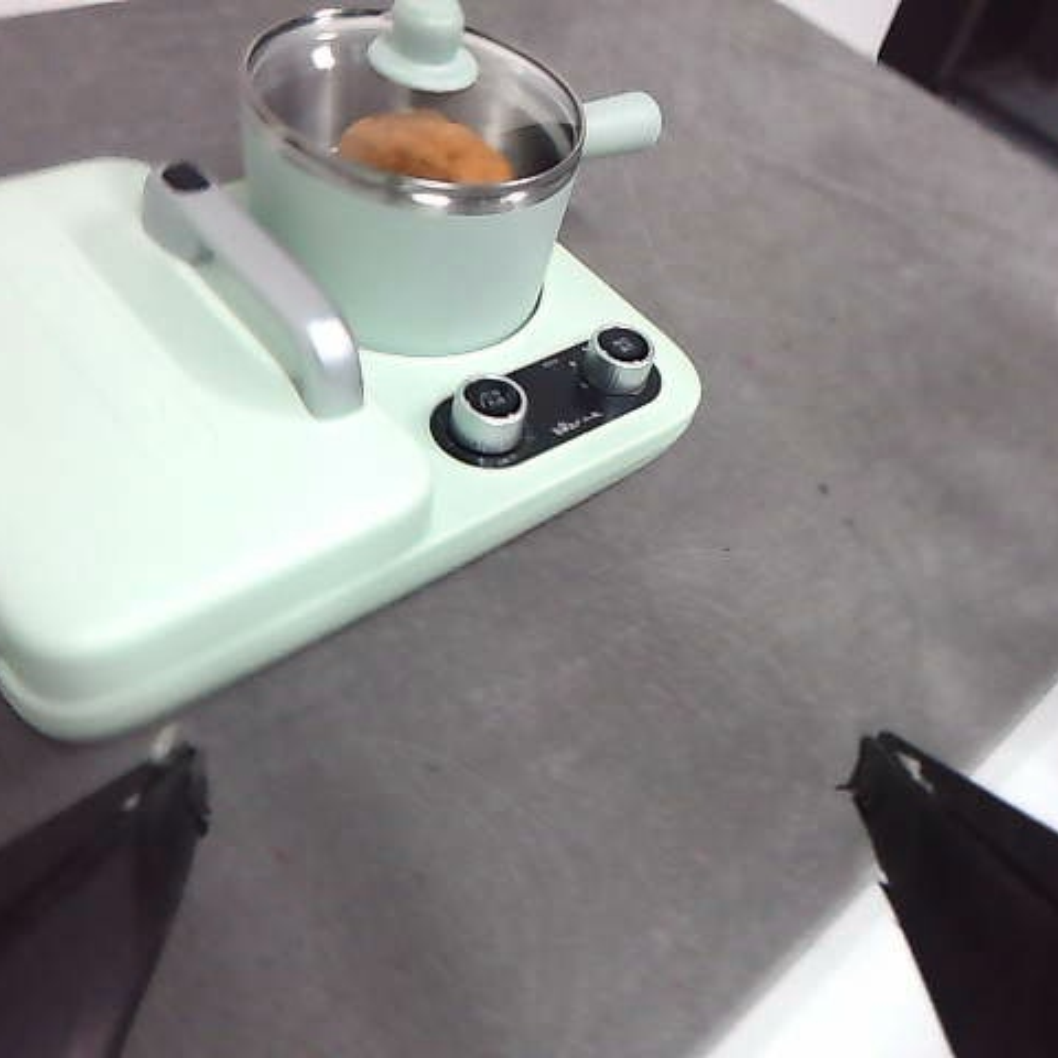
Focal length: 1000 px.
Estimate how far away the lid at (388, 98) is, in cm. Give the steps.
True size ≈ 15.8 cm
Opposite edges: (252, 45), (572, 170)
Apparent size = √((572 - 252)² + (170 - 45)²) = 344 px
Depth = focal length · true size / apparent size = 1000 · 15.8 / 344 = 45.9 cm
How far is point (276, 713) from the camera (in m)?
0.410
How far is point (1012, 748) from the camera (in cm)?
47.8
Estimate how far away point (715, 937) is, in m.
0.389
